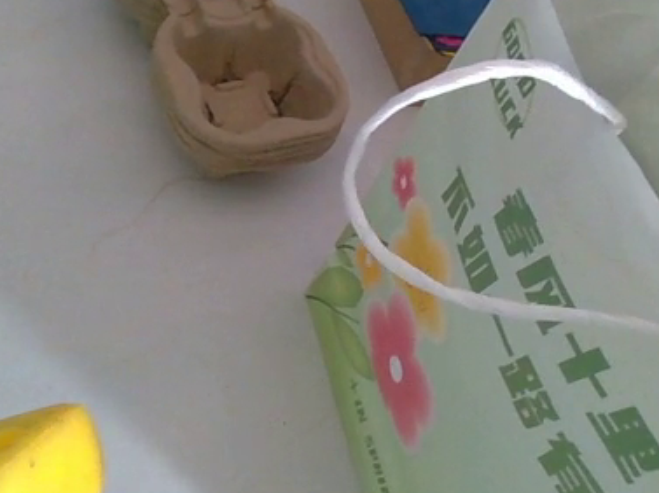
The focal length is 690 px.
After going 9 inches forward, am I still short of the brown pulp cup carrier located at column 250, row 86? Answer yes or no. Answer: Yes.
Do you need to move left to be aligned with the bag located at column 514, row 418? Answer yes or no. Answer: No.
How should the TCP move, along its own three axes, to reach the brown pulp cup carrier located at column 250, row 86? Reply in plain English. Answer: Go 3.4 inches left, 2.5 inches down and 14.0 inches forward.
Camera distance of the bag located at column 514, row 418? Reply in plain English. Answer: Roughly 8.7 inches from the viewpoint.
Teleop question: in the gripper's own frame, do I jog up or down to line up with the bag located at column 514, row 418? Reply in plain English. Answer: In the end effector's frame, pointing straight at the bag located at column 514, row 418 requires the gripper to move down.
